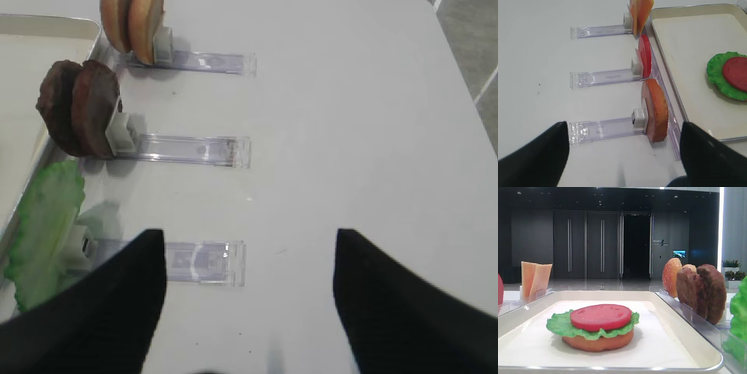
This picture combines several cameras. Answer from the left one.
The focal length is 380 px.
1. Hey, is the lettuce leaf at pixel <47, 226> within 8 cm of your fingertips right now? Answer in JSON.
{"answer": false}
